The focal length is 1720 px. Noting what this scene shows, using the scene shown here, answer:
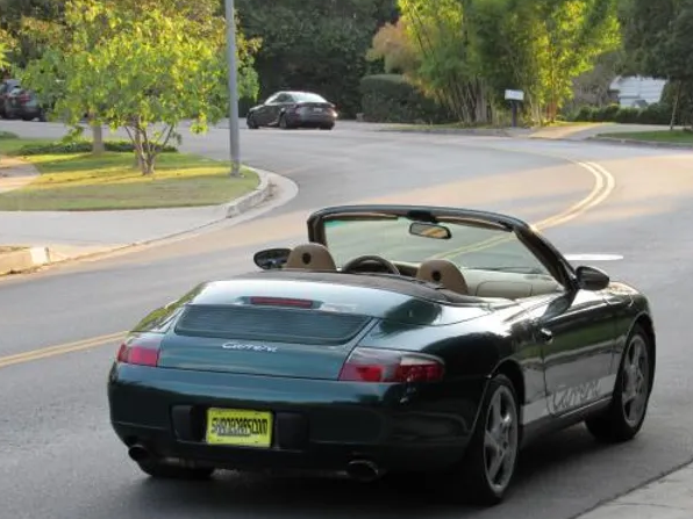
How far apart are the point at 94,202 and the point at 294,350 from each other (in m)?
22.8

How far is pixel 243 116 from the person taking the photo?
75992mm

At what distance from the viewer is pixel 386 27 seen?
69.5m

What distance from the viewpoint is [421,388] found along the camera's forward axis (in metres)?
7.54

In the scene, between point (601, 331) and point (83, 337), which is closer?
point (601, 331)

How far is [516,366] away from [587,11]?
50961 millimetres

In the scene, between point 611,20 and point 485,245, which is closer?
point 485,245

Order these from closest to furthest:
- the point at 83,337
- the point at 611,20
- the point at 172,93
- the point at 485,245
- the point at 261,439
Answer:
1. the point at 261,439
2. the point at 485,245
3. the point at 83,337
4. the point at 172,93
5. the point at 611,20

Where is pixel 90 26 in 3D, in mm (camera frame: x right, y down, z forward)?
(-6077, -5540, 40814)

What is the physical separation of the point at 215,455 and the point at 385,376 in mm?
860

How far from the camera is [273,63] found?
76.7m

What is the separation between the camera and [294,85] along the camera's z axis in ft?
253

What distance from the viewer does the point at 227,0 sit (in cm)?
3582

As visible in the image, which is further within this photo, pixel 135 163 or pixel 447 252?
pixel 135 163

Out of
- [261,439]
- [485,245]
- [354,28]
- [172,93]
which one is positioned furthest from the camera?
[354,28]

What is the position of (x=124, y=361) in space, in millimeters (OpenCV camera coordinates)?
(-1025, 474, 7965)

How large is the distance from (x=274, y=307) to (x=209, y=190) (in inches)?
951

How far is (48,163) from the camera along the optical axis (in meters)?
42.0

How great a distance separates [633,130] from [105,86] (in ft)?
80.0

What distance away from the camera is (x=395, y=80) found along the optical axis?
69.8 meters

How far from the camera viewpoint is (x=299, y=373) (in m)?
7.52

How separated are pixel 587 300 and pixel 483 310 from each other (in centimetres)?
119

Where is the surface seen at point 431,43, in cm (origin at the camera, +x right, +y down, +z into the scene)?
(313, -791, 6290)
